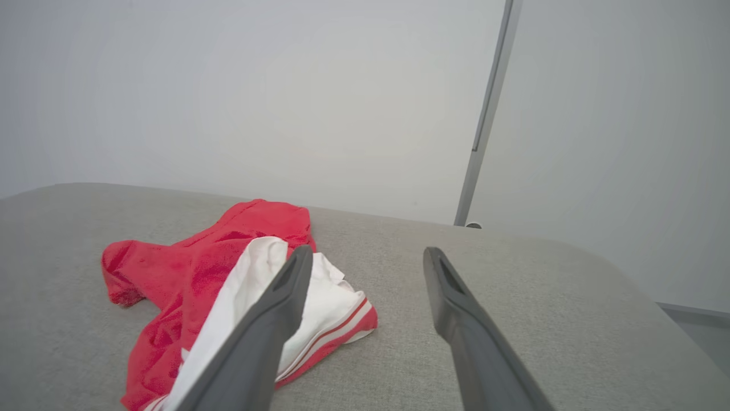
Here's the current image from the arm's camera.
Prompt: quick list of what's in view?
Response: red and white garment, grey surface, pale wall panels, metal strip, gripper fingers

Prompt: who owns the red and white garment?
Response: Can't tell who owns it from a photo.

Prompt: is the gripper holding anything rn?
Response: no, nothing between the fingers

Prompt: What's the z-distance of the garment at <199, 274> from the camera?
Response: 20.2 cm

